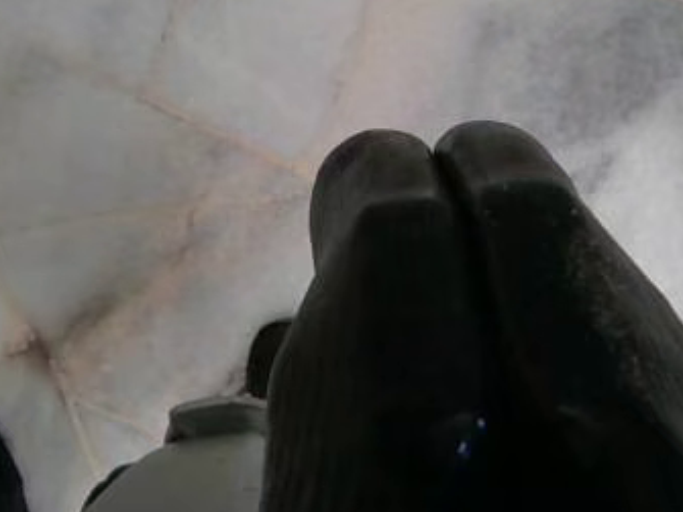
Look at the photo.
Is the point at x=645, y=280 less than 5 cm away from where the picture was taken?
No.

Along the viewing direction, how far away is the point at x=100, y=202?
Approximately 64.9 cm.

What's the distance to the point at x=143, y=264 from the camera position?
Approximately 64.9 cm.

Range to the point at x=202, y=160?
Approximately 64.3 cm.

